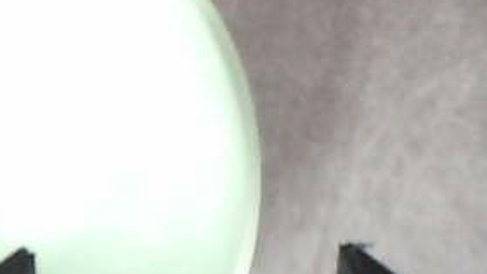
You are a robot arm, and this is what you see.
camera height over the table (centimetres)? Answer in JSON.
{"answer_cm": 21.2}
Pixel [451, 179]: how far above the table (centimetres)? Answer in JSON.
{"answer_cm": 0.0}
